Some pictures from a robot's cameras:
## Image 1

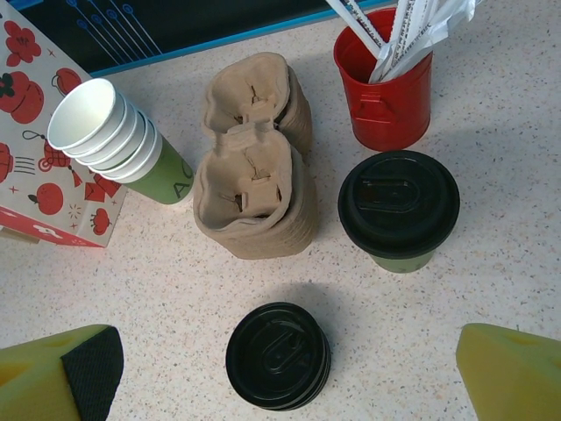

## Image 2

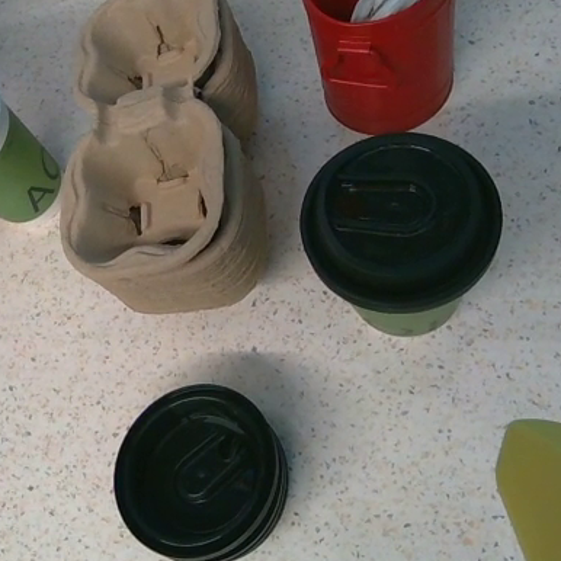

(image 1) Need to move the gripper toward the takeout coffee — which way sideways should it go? Right
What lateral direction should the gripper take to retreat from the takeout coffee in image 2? Left
